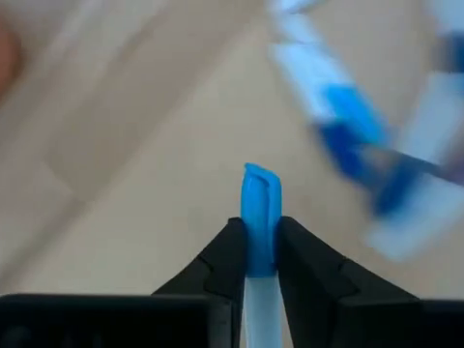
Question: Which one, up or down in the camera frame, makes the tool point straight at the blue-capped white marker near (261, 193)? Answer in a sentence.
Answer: Nudge it up.

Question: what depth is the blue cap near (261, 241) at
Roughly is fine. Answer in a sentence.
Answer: That's 10 cm.

